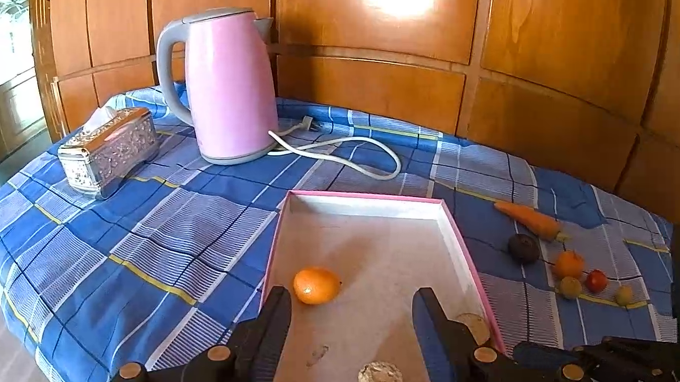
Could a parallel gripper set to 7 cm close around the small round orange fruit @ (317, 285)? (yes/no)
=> Yes
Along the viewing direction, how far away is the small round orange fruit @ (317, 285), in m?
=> Roughly 0.246 m
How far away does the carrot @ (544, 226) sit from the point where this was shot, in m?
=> Roughly 0.356 m
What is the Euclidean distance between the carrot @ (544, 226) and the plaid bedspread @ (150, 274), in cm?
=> Roughly 48.1 cm
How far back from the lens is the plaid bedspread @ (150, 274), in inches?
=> Roughly 10.7 in
